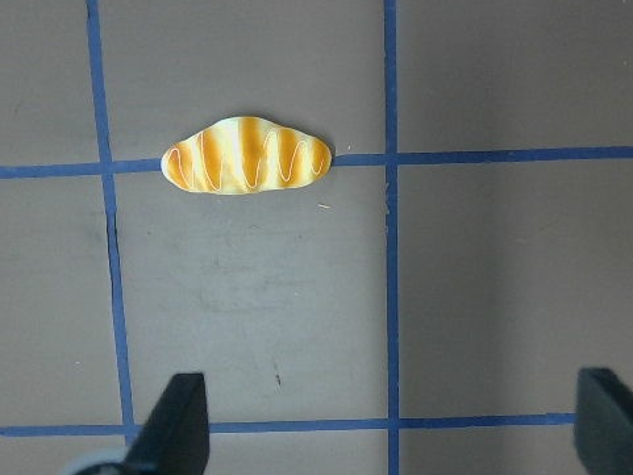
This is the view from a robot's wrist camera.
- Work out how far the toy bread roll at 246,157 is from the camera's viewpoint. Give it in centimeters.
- Approximately 49.0 cm
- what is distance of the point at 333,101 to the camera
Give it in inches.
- Approximately 19.8 in
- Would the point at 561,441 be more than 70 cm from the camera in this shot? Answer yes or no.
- No
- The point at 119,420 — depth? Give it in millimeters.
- Approximately 564 mm
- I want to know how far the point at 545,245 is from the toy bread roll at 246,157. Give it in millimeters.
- Approximately 261 mm
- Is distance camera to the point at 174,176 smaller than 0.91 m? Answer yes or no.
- Yes
